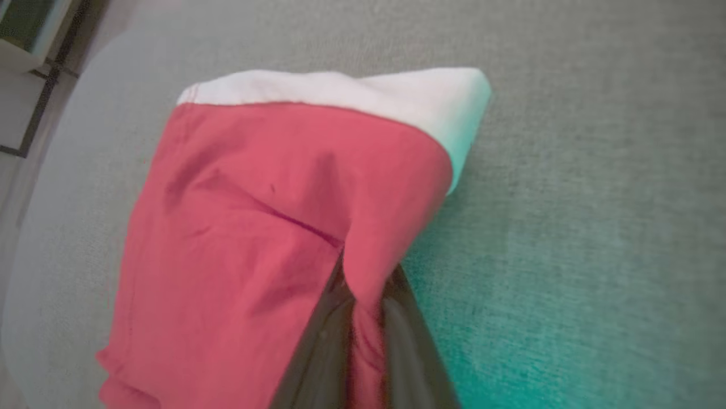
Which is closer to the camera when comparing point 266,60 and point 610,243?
point 610,243

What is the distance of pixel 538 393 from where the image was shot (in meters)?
0.085

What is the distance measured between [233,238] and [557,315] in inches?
4.87

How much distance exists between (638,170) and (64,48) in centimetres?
245.7

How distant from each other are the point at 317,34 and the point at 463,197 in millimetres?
129

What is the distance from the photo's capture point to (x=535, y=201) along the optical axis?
94mm

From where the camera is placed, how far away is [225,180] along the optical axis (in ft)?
0.415

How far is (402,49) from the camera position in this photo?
130mm

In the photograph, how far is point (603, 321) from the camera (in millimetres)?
81

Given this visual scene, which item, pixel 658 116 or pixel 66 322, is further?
pixel 66 322

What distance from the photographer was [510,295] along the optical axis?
0.092 meters

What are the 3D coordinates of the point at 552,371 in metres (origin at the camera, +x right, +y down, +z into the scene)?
(0.059, 0.045, 0.084)

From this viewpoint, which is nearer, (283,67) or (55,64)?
(283,67)

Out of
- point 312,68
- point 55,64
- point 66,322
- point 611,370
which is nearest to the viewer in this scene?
point 611,370

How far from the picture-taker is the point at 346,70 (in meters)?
0.141

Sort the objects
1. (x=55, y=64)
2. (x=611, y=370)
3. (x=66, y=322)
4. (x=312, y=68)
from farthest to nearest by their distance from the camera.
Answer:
(x=55, y=64)
(x=66, y=322)
(x=312, y=68)
(x=611, y=370)

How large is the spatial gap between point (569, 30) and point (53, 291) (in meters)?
0.419

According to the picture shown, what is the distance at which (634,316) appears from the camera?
0.256ft

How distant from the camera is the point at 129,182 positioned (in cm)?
21.1

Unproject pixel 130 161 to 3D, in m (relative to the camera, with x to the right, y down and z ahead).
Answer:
(-0.185, -0.053, 0.217)

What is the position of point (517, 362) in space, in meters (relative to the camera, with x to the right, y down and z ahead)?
(0.050, 0.044, 0.089)

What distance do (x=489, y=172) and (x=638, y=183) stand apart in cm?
4.4

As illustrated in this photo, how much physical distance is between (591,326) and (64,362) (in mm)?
358
